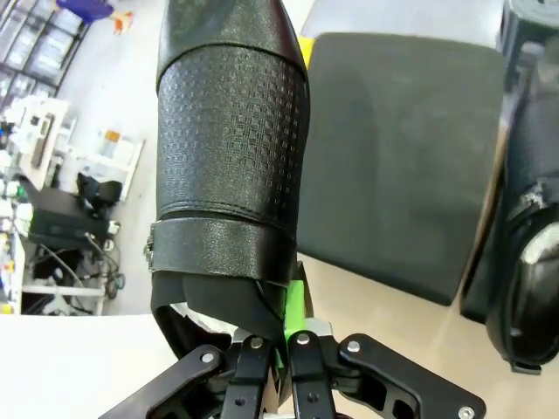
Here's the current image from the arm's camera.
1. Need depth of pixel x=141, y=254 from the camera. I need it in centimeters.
Estimated at 208.6 cm.
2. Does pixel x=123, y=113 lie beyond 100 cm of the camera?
yes
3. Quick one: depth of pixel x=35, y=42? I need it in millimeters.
Approximately 3372 mm.
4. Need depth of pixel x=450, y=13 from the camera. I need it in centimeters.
The camera is 121.4 cm from pixel x=450, y=13.
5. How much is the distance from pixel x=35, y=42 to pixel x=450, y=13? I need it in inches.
Somewhere around 217.1 in.
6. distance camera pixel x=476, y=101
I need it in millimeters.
239 mm or so.
